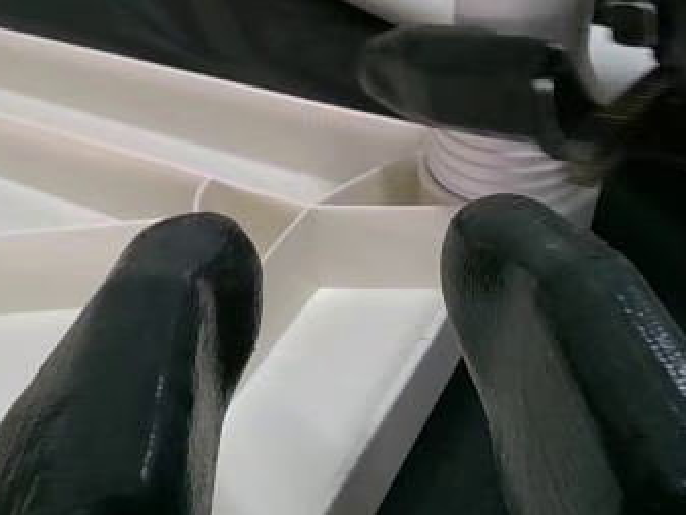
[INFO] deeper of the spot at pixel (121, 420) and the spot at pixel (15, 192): the spot at pixel (15, 192)
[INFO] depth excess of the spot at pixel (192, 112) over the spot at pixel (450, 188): 5.7 cm
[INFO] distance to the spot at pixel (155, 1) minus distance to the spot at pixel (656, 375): 34.2 cm
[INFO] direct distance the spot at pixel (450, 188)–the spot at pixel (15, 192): 14.5 cm
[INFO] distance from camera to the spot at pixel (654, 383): 6.4 cm
